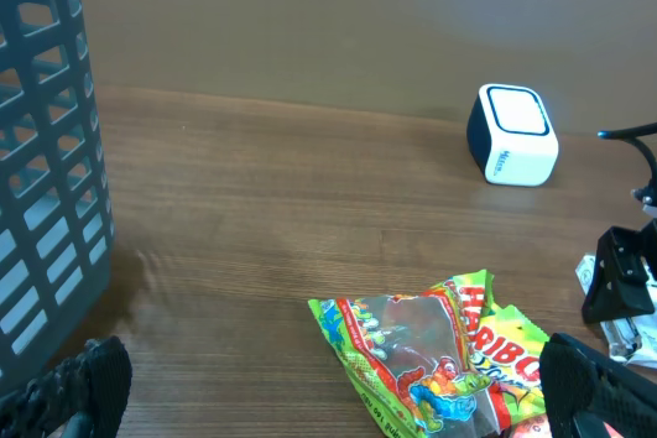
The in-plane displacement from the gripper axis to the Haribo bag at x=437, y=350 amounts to 0.067 metres right and 0.125 metres down.
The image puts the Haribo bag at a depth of 0.267 metres.
